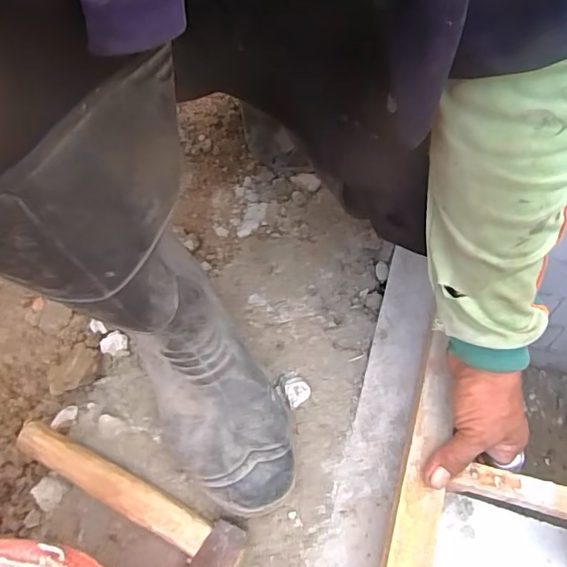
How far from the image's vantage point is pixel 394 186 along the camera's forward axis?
0.385 meters

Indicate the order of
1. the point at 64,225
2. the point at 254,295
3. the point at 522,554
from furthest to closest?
the point at 254,295
the point at 522,554
the point at 64,225

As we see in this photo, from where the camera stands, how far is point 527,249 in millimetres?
307

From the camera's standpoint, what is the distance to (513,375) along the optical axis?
0.363m

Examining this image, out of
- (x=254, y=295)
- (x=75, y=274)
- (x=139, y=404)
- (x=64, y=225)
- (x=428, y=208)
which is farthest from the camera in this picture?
(x=254, y=295)

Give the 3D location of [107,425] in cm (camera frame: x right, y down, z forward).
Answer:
(-16.7, 13.7, 49.9)

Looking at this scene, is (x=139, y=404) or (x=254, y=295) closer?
(x=139, y=404)

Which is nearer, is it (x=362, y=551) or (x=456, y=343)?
(x=456, y=343)

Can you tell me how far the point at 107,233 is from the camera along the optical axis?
10.11 inches

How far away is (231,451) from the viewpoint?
17.64 inches

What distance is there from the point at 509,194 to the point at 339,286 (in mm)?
317

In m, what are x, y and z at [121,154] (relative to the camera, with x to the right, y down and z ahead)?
(-0.078, -0.064, 0.245)

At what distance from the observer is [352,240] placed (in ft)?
2.010

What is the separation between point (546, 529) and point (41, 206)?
47.8cm

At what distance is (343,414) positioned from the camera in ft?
1.630

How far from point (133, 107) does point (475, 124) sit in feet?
0.640

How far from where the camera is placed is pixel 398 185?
1.254ft

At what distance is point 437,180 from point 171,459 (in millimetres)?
355

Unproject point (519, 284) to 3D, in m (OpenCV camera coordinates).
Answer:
(0.170, 0.000, 0.324)

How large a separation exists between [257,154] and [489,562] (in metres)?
0.554

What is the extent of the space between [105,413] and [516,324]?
0.399 meters

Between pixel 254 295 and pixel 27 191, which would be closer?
pixel 27 191

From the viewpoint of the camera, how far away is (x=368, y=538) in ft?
1.424
